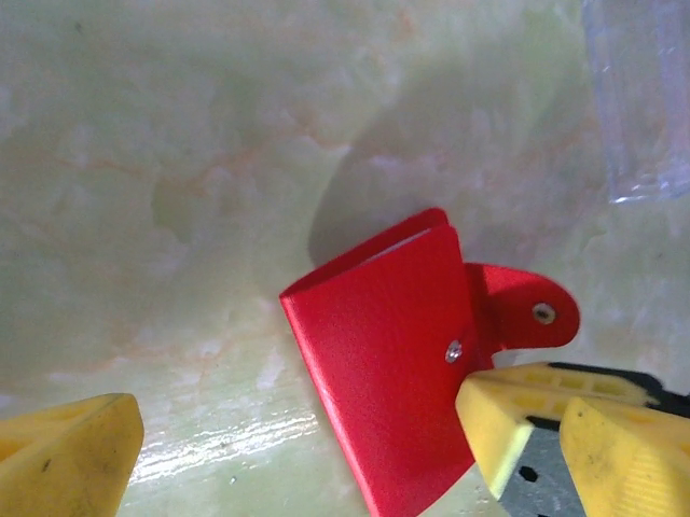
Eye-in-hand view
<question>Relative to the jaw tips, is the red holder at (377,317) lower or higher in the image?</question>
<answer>higher</answer>
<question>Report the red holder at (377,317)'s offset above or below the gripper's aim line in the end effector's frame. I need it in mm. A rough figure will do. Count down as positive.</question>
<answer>21</answer>
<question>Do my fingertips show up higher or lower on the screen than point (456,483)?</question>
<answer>higher</answer>
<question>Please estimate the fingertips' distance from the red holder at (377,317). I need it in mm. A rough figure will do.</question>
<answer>60</answer>
